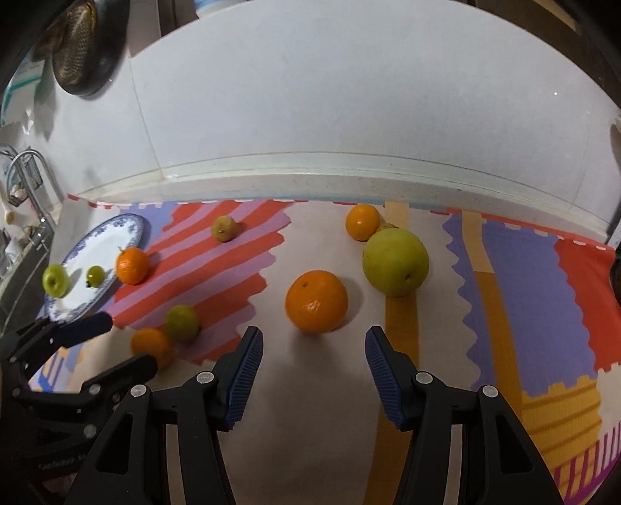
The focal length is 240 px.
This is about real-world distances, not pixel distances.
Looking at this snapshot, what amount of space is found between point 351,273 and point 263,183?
0.147 meters

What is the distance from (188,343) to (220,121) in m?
0.232

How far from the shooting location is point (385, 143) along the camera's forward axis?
8.27 inches

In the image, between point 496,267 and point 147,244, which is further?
point 147,244

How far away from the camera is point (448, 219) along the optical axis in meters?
0.223

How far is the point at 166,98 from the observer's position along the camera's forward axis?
0.642ft

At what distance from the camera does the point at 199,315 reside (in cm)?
17.9

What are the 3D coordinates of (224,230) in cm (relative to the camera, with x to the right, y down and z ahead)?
(-8.9, -3.7, 22.6)

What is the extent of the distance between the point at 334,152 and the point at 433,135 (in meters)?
0.105

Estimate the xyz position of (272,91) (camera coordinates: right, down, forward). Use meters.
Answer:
(-0.041, -0.174, 0.189)

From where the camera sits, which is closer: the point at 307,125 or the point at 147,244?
the point at 307,125

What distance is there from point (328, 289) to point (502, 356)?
14.5 cm

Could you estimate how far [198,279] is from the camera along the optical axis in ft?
0.677

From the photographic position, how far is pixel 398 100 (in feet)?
0.567

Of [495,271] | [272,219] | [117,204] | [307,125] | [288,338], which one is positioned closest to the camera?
[288,338]

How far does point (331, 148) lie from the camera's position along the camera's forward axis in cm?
22.7

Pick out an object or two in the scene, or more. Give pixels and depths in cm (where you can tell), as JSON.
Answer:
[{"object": "sink tap", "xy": [33, 199]}, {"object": "small orange", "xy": [363, 222], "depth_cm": 20.8}, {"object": "large yellow-green fruit", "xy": [394, 261], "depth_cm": 15.3}]

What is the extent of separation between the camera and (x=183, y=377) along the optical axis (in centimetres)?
14.2
